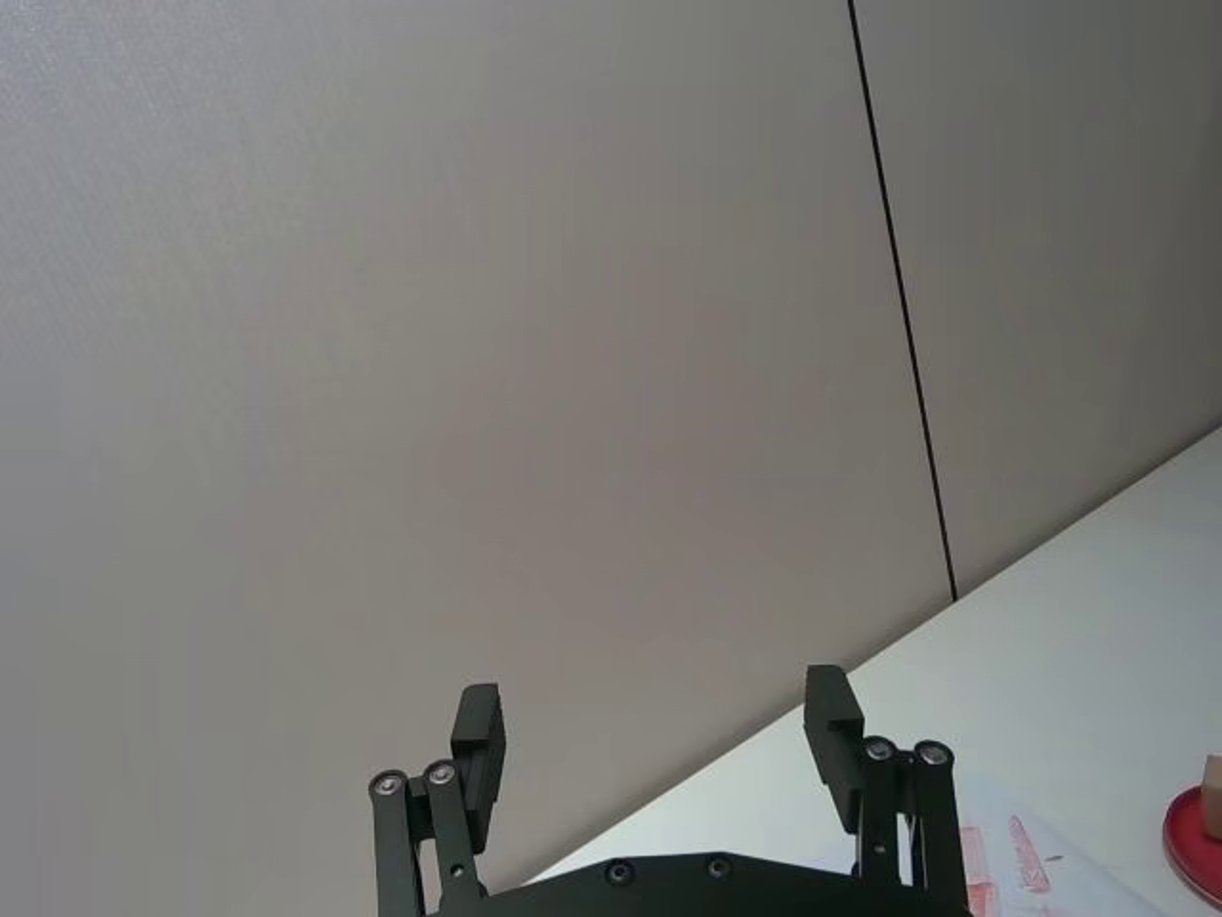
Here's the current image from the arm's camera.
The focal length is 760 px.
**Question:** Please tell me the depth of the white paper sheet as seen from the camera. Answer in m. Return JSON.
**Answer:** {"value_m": 0.319}

